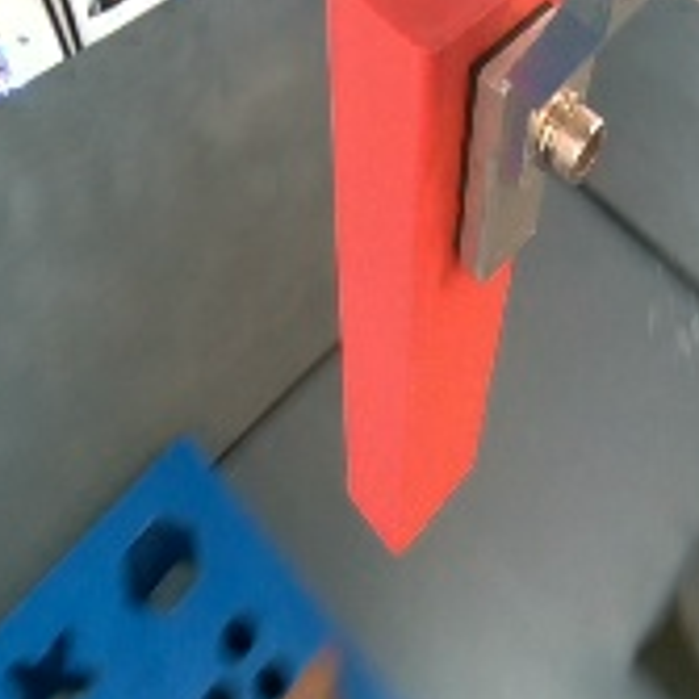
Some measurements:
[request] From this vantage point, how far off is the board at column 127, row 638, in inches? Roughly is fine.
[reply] 14 inches
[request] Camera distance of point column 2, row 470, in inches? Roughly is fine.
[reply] 15 inches
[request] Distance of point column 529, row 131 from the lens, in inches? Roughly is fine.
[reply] 5 inches
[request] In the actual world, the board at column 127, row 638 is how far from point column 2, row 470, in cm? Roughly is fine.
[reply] 11 centimeters
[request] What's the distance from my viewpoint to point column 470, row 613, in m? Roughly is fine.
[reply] 0.40 meters
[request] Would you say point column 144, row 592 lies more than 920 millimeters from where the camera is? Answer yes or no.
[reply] no
